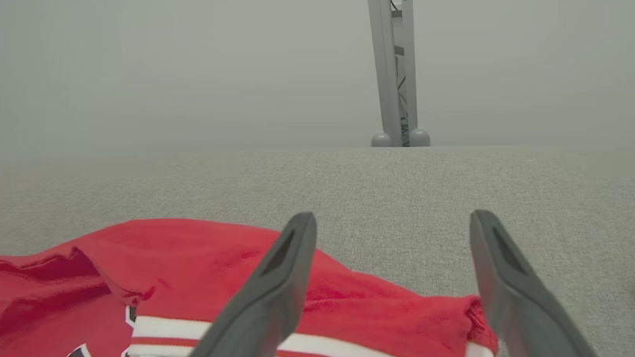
Which of the spot at pixel (12, 9) and the grey post at pixel (392, 12) is at the front, depth-wise?
A) the grey post at pixel (392, 12)
B) the spot at pixel (12, 9)
A
Could you estimate how much farther the spot at pixel (291, 36) is from the camera than the spot at pixel (324, 271)?
A) 33 centimeters
B) 47 centimeters
B
Where along the depth axis is the spot at pixel (12, 11), counting from the camera?
A) 40 centimeters
B) 79 centimeters
B
How far is the spot at pixel (119, 173) from me, looking through this camera?
A) 48 centimeters
B) 95 centimeters
C) 12 centimeters
D) 24 centimeters
A
Distance, the grey post at pixel (392, 12) to the spot at pixel (68, 302)?
A) 27 centimeters
B) 57 centimeters
C) 120 centimeters
B
farther from camera: the spot at pixel (68, 302) than the spot at pixel (119, 93)?
A) No
B) Yes
A
